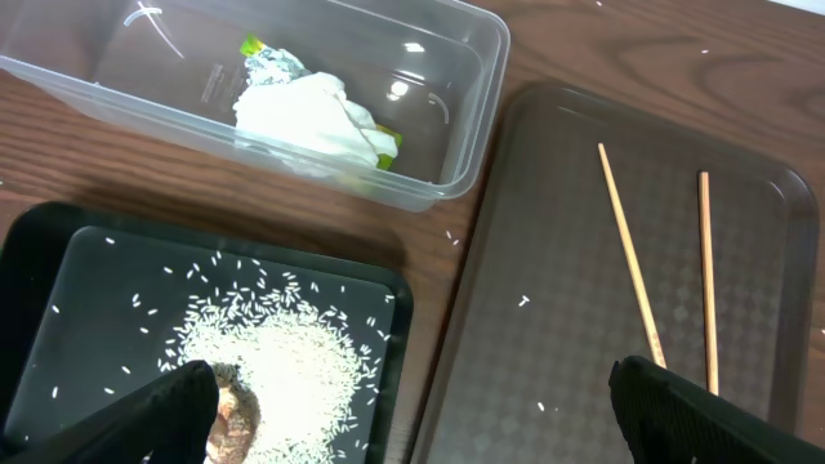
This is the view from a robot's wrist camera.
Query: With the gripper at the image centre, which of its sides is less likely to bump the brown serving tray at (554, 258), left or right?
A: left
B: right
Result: A
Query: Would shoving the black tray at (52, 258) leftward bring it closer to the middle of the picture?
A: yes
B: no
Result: B
